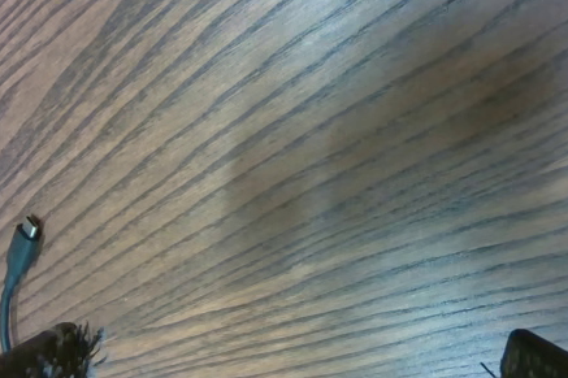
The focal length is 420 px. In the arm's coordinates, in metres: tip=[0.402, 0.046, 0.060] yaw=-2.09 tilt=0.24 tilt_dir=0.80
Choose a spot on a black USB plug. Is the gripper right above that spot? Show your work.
Black USB plug: at (22, 253)
Spot straight below the gripper: (343, 226)
Offset right in the picture ≈ -0.155 m
Offset up in the picture ≈ -0.033 m
Picture right, in the arm's axes = (cos(yaw), sin(yaw)) = (cos(-2.09), sin(-2.09)) = (-0.496, -0.868)
Picture up, in the arm's axes = (-sin(yaw), cos(yaw)) = (0.868, -0.496)
Move = offset right × picture right + offset up × picture up = -0.155 × (-0.496, -0.868) + (-0.033) × (0.868, -0.496) = (0.048, 0.151) m
Target = tip + move = (0.402, 0.046) + (0.048, 0.151) = (0.450, 0.197) m
Distance to move = √(0.048² + 0.151²) = 0.158 m
Lined up (within 0.02 m)? 0.158 ≥ 0.02, so no
